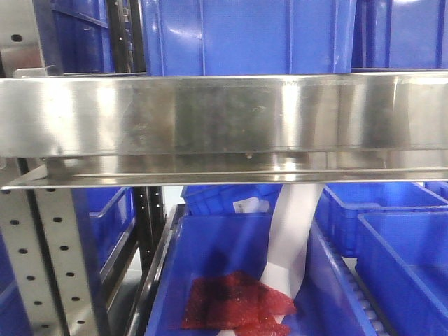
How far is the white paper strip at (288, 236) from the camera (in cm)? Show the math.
Opposite edges: (268, 231), (307, 241)
True span ≈ 10.4 cm
Apparent span = √((307 - 268)² + (241 - 231)²) = 40 px
Focal length ≈ 340 px
Distance = focal length × true span / apparent span = 340 × 10.4 / 40 = 88.4 cm
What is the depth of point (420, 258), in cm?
97.0
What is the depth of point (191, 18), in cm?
53.8
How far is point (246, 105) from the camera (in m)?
0.30
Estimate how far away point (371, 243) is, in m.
0.87
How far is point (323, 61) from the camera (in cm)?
54.3
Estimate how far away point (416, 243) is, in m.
0.96
